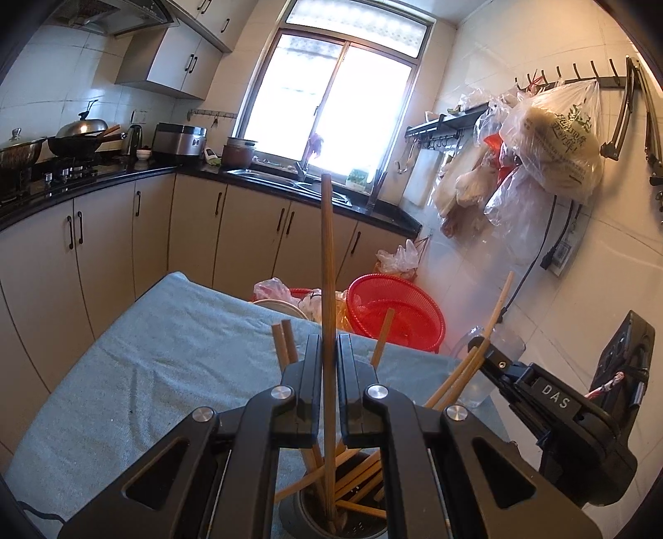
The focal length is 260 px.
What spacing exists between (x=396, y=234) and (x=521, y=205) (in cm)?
83.3

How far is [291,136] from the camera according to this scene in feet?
5.42

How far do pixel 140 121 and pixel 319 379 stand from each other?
6.477 feet

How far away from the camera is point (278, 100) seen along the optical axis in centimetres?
153.7

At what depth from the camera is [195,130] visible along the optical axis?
3.735 ft

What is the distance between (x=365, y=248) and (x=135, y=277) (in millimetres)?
1272

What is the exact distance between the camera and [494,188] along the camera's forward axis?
0.67 metres

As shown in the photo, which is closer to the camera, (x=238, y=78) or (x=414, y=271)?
(x=414, y=271)

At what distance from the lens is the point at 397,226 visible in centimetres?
130.0

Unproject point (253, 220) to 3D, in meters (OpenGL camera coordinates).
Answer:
(-0.405, 0.298, -1.298)

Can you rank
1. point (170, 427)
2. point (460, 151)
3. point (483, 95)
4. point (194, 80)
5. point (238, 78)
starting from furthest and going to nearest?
point (238, 78) → point (194, 80) → point (460, 151) → point (483, 95) → point (170, 427)

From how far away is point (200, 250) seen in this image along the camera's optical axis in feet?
4.50

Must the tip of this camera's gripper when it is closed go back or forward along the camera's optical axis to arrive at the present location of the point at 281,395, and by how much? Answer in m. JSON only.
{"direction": "back", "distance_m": 0.055}

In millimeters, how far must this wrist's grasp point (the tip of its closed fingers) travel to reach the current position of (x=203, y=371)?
247

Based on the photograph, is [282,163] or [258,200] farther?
[282,163]

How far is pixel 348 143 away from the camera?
5.448 feet

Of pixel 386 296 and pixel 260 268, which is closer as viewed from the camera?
pixel 386 296

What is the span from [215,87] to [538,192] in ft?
6.70

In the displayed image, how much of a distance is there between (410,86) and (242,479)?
6.829 ft

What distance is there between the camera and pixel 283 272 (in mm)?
1426

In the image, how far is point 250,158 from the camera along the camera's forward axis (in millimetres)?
1533

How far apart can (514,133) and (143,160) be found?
168.6 centimetres

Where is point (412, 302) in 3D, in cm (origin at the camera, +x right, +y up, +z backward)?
(29.4, -9.3, -87.0)

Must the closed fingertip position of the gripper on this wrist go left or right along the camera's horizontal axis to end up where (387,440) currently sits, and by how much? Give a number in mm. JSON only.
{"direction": "right", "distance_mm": 17}

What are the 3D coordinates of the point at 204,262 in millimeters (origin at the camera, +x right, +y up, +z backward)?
(-749, 84, -1406)

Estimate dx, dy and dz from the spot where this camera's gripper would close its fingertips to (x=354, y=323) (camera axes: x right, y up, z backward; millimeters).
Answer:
(66, -90, -537)

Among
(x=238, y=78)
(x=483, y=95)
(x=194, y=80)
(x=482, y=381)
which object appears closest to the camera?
(x=482, y=381)
